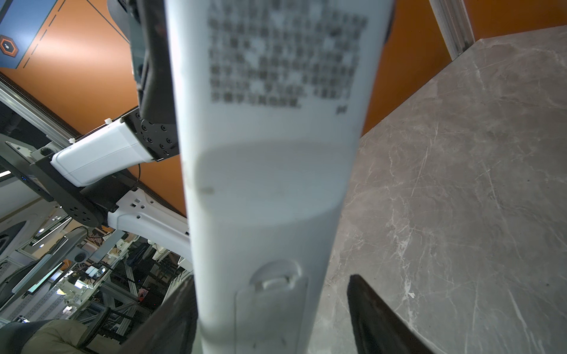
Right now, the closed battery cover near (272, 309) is 30 mm from the gripper tips.
